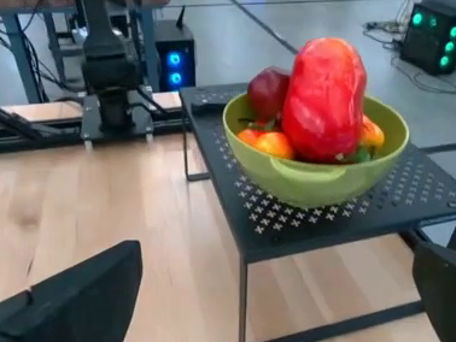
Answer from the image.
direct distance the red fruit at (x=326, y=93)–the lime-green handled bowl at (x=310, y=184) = 64 millimetres.
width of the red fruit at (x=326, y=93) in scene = 52 millimetres.
